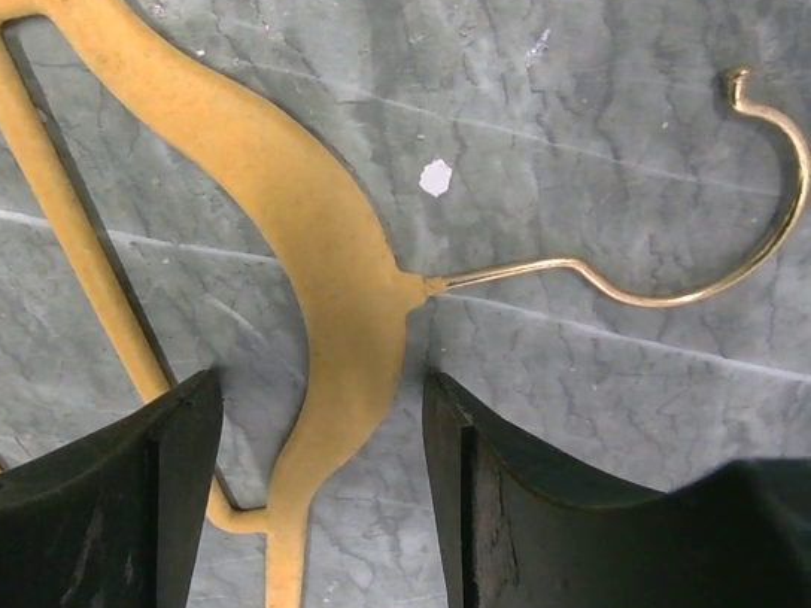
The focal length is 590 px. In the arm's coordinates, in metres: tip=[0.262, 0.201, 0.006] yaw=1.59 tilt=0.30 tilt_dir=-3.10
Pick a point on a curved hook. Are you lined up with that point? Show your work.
Curved hook: pixel (737, 78)
Spot straight below the gripper: (332, 374)
Offset right in the image ≈ 0.075 m
Offset up in the image ≈ 0.074 m
Image right, in the arm's axes = (cos(yaw), sin(yaw)) = (cos(1.59), sin(1.59)) = (-0.019, 1.000)
Image up, in the arm's axes = (-sin(yaw), cos(yaw)) = (-1.000, -0.019)
Move = offset right × image right + offset up × image up = 0.075 × (-0.019, 1.000) + 0.074 × (-1.000, -0.019) = (-0.075, 0.074) m
Goal = tip + move = (0.262, 0.201) + (-0.075, 0.074) = (0.187, 0.275) m
Distance to move = √((-0.075)² + 0.074²) = 0.105 m
Lined up (within 0.02 m)? 0.105 ≥ 0.02, so no
